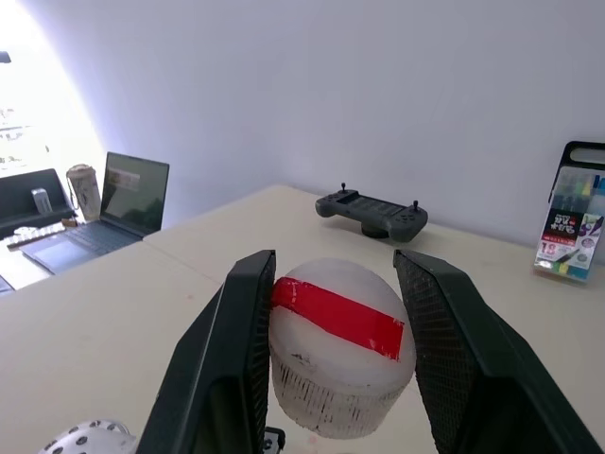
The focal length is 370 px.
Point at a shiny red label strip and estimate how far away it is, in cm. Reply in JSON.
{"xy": [337, 314], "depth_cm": 8.0}
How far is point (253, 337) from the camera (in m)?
0.06
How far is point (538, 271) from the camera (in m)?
0.56
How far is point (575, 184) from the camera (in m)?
0.54
